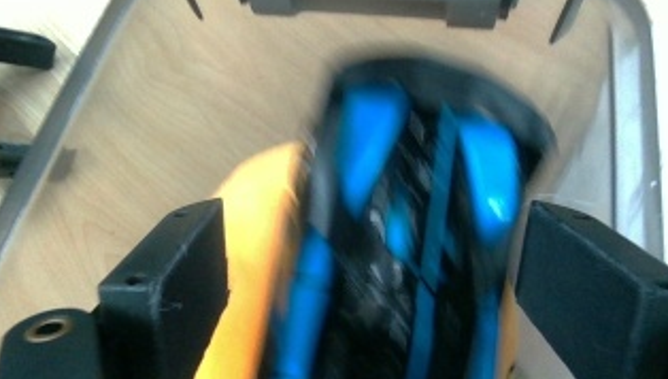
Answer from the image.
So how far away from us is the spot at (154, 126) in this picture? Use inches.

Approx. 11.6 inches.

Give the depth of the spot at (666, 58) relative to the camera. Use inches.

Approx. 10.4 inches.

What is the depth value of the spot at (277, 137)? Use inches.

Approx. 10.9 inches.

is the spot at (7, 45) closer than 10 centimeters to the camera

No.

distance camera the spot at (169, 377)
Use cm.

Approx. 6.6 centimeters.

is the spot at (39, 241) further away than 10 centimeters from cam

Yes.

